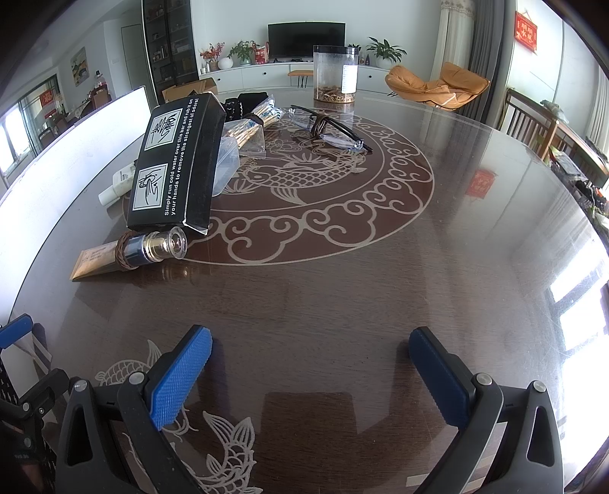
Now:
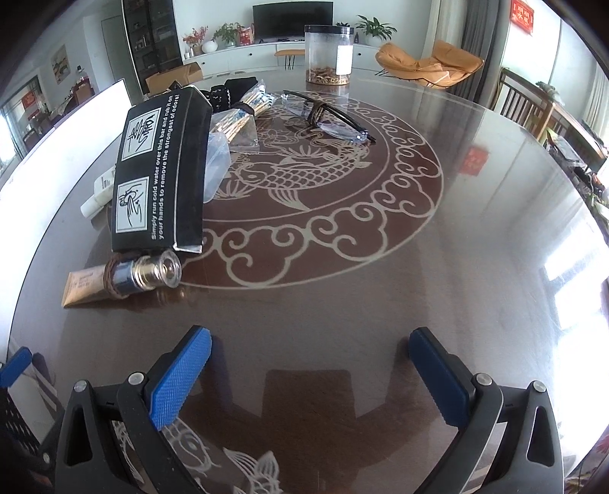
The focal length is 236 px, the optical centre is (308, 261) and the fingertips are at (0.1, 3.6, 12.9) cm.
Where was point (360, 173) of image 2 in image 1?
[355, 177]
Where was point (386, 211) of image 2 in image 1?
[376, 208]
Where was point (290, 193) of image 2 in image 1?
[290, 191]
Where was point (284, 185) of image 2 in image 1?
[285, 184]
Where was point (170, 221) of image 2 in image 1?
[182, 201]
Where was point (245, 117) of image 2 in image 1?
[255, 127]
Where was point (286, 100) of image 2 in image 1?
[293, 114]
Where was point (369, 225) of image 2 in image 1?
[359, 218]
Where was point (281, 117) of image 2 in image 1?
[288, 129]
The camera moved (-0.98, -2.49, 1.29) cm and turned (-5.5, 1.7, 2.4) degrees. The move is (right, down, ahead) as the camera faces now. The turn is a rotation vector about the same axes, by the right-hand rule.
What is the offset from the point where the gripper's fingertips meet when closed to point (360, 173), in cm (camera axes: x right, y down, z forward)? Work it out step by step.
In image 1: (355, 177)
Lens distortion: small
With the camera's turn undone = (355, 177) rotated by (5.5, -1.7, -2.4) degrees = (345, 149)
Parallax in y = 149 − 173 = -24 px
Pixels from centre = 149 − 261 = -112 px
Depth = (focal length × move down − pixels from centre × move ahead) / parallax = (236 × (-2.49) − (-112) × 1.29) / (-24) = (-587.64 − (-144.48)) / (-24) = -443.16 / (-24) = 18.5 cm
Right of the camera ≈ 4.4 cm
Down from the camera ≈ -7.4 cm
Offset = (right, down, depth) − fingertips = (4.4, -7.4, 18.5) − (0.1, 3.6, 12.9) = (4.3, -11.0, 5.6) cm
Is that point where the fingertips would close? no
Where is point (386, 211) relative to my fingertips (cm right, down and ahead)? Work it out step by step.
In image 1: (376, 208)
Lens distortion: small
With the camera's turn undone = (376, 208) rotated by (5.5, -1.7, -2.4) degrees = (367, 181)
Parallax in y = 181 − 211 = -30 px
Pixels from centre = 181 − 261 = -80 px
Depth = (focal length × move down − pixels from centre × move ahead) / parallax = (236 × (-2.49) − (-80) × 1.29) / (-30) = (-587.64 − (-103.2)) / (-30) = -484.44 / (-30) = 16.1 cm
Right of the camera ≈ 5.7 cm
Down from the camera ≈ -3.6 cm
Offset = (right, down, depth) − fingertips = (5.7, -3.6, 16.1) − (0.1, 3.6, 12.9) = (5.6, -7.2, 3.2) cm
Is that point where the fingertips would close? no
